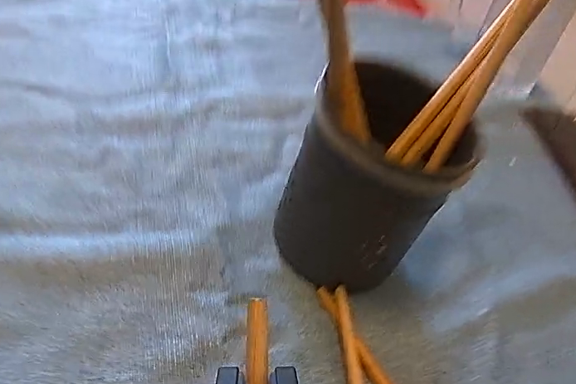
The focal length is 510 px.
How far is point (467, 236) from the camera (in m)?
0.32
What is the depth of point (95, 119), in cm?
32.3
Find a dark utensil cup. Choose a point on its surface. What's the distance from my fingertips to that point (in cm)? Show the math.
Where the fingertips would meet: at (256, 383), depth ≈ 13.1 cm
Dark utensil cup: at (351, 212), depth ≈ 22.8 cm
Ahead = object depth - fingertip depth = 22.8 - 13.1 = 9.7 cm
Right of the fingertips ≈ 4.3 cm
Down from the fingertips ≈ -5.2 cm
Total distance = sqrt(ahead^2 + right^2 + down^2) = sqrt(9.7^2 + 4.3^2 + (-5.2)^2) = 11.8 cm
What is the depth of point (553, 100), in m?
0.48
